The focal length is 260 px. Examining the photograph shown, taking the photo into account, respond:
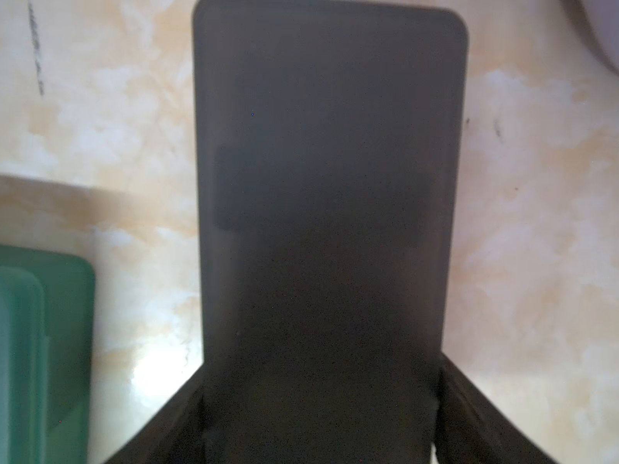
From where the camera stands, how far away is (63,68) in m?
0.088

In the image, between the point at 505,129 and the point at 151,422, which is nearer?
the point at 151,422

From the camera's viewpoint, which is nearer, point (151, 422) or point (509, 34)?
point (151, 422)

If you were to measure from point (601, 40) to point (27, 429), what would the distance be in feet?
0.694

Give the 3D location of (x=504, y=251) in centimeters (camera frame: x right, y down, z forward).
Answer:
(7.5, 0.7, 9.7)

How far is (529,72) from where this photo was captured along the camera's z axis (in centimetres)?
8.9

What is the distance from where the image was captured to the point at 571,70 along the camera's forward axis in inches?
3.48

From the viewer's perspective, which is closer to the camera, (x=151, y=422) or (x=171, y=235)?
(x=151, y=422)

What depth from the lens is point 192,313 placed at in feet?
0.324

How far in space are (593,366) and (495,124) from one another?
0.340ft

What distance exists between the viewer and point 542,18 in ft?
0.283

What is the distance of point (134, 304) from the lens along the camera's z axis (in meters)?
0.098

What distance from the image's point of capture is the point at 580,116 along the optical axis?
9.1cm

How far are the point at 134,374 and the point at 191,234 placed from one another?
5.4 centimetres

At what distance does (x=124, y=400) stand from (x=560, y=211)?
0.179 meters

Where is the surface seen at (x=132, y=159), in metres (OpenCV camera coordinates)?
(-0.060, -0.023, 0.092)

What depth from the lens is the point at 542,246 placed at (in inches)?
3.82
